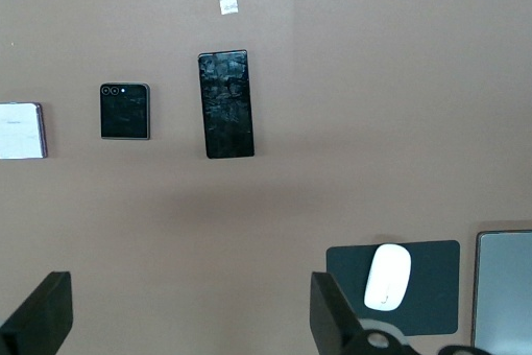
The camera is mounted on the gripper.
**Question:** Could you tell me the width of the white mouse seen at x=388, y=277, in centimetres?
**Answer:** 6.1

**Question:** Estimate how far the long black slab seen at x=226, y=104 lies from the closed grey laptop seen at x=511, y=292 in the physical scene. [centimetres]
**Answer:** 53.6

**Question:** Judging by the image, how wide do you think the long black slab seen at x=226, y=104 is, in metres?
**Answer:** 0.071

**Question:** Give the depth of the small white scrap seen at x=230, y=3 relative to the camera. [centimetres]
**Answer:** 57.6

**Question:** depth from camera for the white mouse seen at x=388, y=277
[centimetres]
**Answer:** 62.2

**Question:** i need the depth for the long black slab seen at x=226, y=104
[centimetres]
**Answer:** 59.6

